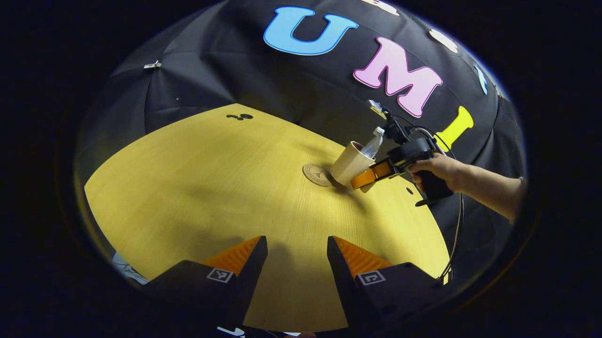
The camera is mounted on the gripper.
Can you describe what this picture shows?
A fisheye view of a yellow wooden table against a dark cloth with big coloured letters, where a person's hand holds a gripper device by a pale cup containing a clear bottle.

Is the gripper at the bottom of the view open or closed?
The gripper is open, with a gap between its two fingers.

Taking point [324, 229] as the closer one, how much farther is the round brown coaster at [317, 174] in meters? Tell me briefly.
Estimated 0.147 metres.

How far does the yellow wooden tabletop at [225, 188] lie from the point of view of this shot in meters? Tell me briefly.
Approximately 0.240 metres.

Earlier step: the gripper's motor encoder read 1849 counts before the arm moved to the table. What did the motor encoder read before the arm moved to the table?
1849 counts

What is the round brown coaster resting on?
The coaster is on the yellow wooden tabletop.

